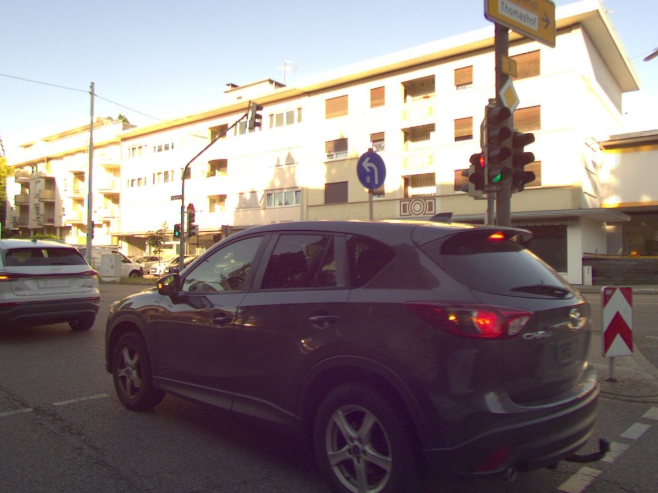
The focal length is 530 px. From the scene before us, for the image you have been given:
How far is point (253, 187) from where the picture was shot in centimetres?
3857

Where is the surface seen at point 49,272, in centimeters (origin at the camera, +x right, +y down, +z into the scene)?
(-443, 40, 815)

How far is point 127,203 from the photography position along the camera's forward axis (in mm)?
48416

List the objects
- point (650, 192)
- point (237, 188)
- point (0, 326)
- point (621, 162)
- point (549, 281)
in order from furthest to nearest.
point (237, 188)
point (650, 192)
point (621, 162)
point (0, 326)
point (549, 281)

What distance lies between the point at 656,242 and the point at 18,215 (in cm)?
6498

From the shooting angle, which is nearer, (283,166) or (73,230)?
(283,166)

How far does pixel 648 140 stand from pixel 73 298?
28.2 m

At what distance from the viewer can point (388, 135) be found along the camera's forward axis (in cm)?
3177

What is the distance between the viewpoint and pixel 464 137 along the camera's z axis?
2899 cm

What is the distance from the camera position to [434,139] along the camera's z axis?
30170 millimetres

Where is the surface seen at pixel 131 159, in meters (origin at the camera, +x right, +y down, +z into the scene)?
(-18.81, -7.99, 49.04)

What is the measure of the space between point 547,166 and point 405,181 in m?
7.90

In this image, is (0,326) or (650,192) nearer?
(0,326)

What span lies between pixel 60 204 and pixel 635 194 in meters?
53.3

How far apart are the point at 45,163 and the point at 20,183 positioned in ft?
15.2

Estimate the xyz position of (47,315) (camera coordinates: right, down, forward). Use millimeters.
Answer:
(-4343, 1036, 7953)

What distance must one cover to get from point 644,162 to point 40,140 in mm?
61385

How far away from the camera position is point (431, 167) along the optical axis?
3004 centimetres

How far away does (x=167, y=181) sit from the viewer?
44.9 meters

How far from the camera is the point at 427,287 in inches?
109

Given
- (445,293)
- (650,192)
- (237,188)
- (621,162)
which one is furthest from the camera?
(237,188)

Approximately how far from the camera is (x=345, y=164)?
1332 inches

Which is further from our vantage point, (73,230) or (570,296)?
(73,230)
